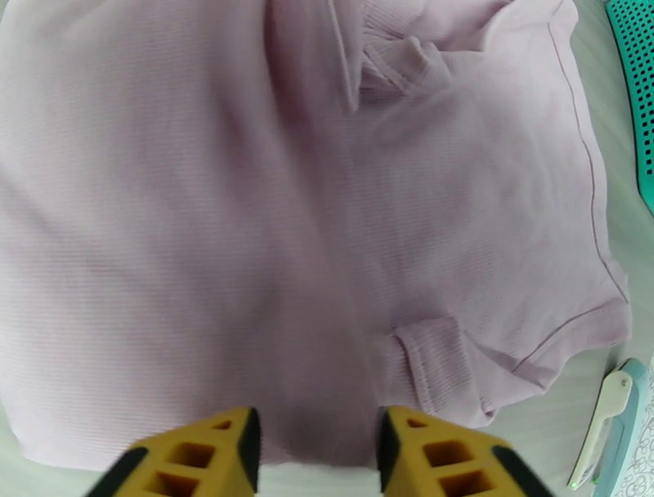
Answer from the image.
* **real distance the point at column 91, row 114 to the point at column 369, row 302:** 126 mm
* **the flat cloth at column 245, row 203 depth:** 107 mm
* **depth of the point at column 418, row 16:** 122 mm
